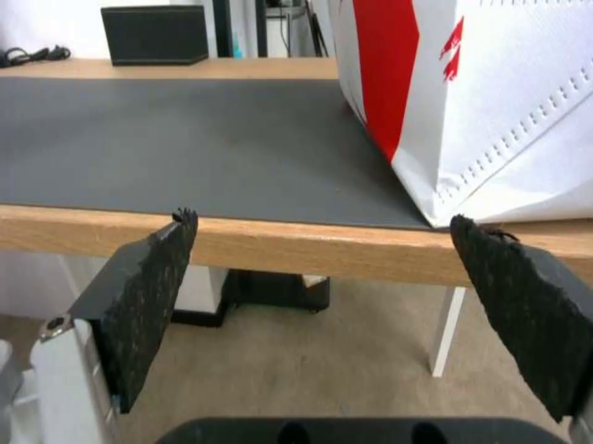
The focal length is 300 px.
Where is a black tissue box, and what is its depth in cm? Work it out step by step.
Pixel: (145, 34)
Edge pixels: (106, 36), (205, 34)
Span in pixels = √((205 - 106)² + (36 - 34)²) = 99 px
Real span ≈ 22.8 cm
Distance = focal length · real span / span in pixels = 300 · 22.8 / 99 = 69.1 cm
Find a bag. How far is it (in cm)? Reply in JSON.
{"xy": [468, 90], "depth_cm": 18.0}
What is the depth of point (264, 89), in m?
0.511
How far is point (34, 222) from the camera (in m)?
0.242
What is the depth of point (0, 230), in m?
0.248
